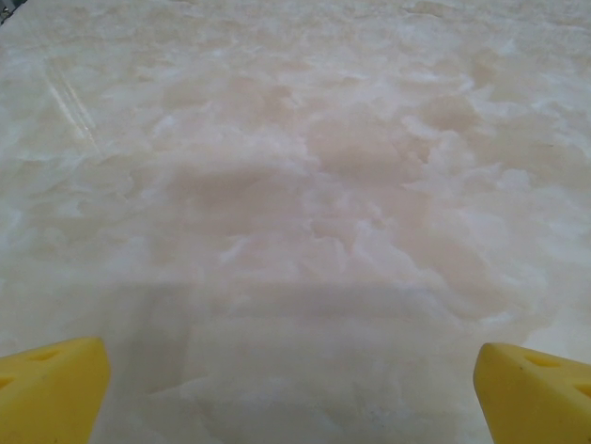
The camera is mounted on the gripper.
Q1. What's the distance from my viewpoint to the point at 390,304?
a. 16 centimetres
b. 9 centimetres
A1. a

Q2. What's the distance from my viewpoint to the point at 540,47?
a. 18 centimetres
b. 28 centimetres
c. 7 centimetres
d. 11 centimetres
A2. b

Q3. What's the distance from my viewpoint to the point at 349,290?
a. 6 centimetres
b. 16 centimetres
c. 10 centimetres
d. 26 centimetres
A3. b

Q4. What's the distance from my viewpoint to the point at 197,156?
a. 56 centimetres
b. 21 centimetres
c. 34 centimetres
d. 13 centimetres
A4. b

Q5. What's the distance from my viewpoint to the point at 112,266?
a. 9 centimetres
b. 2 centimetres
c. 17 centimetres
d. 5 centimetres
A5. c

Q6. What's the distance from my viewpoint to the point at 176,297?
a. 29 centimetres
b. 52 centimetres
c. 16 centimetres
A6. c

